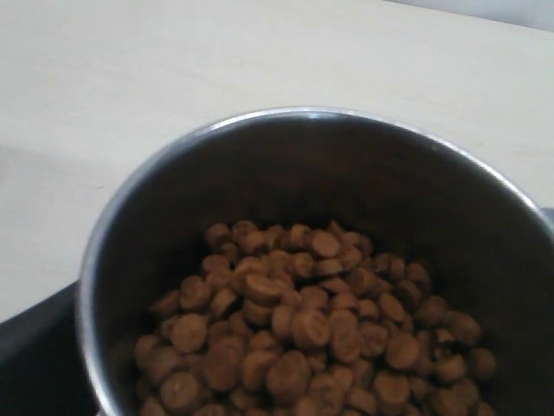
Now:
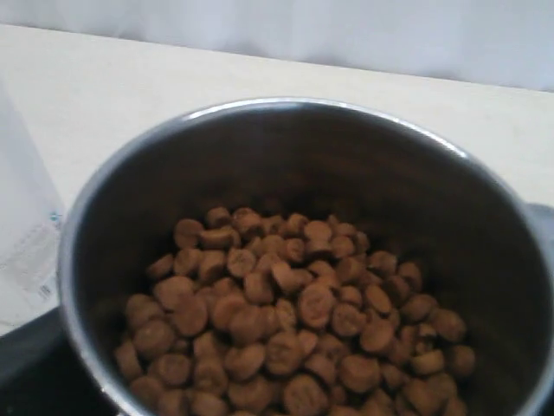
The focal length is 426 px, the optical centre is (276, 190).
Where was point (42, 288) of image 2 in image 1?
out of view
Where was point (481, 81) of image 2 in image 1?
[551, 28]
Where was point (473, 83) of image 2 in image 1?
[541, 29]
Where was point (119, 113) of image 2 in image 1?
[94, 12]
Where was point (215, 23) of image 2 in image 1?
out of view
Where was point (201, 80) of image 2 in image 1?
out of view
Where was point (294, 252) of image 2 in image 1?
moved
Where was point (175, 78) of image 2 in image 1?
out of view
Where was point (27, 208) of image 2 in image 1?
out of view
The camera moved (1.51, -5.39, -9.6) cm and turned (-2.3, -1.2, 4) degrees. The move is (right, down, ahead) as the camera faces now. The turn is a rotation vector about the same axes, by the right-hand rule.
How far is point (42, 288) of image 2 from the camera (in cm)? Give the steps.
Same point in image 1: out of view, so can't triangulate
Depth: about 23.6 cm
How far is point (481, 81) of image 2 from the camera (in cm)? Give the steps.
Same point in image 1: (551, 28)
Lens distortion: small
Without the rotation = (551, 28) rotated by (2.3, 1.2, -4) degrees = (556, -14)
Parallax in y = -14 - 81 = -95 px
Pixels from centre = -14 - 190 = -204 px
Depth = (focal length * move down - pixels from centre * move ahead) / parallax = (426 * (-5.39) - (-204) * (-9.6)) / (-95) = (-2296.14 - 1958.4) / (-95) = -4254.54 / (-95) = 44.8 cm
